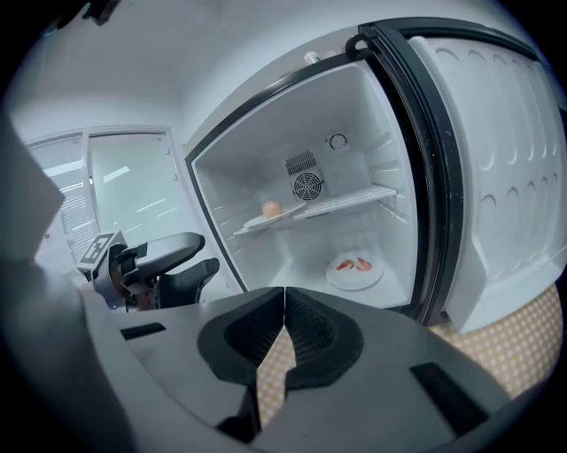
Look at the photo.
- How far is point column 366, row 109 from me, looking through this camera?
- About 15.9cm
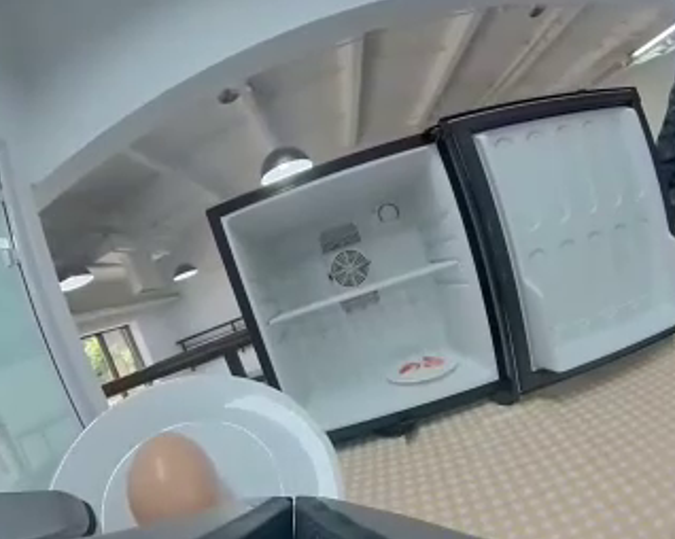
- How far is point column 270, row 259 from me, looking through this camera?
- About 73.9cm
